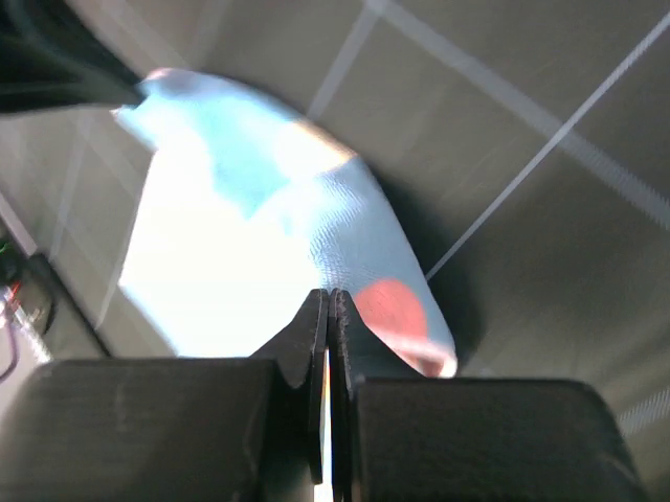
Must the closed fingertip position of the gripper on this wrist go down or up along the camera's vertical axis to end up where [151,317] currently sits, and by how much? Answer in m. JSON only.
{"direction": "down", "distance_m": 0.040}

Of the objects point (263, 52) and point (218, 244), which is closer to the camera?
point (263, 52)

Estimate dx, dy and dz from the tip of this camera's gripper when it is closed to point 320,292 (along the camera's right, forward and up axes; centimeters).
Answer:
(-0.2, -1.1, 0.4)

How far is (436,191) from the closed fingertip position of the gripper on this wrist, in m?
0.084

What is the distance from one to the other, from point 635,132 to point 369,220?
10.9 cm

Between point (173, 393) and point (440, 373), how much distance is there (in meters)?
0.176

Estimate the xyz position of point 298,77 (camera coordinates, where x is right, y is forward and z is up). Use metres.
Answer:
(-0.021, 0.228, 0.096)

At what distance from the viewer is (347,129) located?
0.712 feet

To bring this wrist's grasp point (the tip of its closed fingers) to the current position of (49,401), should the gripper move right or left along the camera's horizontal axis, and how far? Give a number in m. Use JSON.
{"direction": "left", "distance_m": 0.020}

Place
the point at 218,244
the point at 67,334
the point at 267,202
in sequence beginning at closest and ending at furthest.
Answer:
the point at 267,202
the point at 218,244
the point at 67,334

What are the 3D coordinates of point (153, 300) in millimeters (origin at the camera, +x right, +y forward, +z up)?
(-146, 326, -40)

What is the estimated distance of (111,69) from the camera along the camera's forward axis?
0.215 m

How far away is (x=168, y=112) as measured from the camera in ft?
0.792

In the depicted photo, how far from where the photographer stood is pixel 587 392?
0.109 feet

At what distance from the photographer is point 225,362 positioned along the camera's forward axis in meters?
0.035

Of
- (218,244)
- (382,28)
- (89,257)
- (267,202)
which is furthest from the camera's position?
(89,257)

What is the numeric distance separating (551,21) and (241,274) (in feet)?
0.667

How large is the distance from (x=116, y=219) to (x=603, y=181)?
0.360 metres

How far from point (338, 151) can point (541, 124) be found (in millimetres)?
97

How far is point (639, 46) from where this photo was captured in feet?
0.479

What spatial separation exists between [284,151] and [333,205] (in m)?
0.054

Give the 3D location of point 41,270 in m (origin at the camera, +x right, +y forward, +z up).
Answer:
(-0.332, 0.456, -0.022)

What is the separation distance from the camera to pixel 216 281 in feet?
0.898

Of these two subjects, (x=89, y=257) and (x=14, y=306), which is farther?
(x=14, y=306)

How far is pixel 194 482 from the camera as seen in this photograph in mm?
28

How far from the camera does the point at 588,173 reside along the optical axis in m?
0.161

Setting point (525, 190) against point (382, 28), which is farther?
point (382, 28)
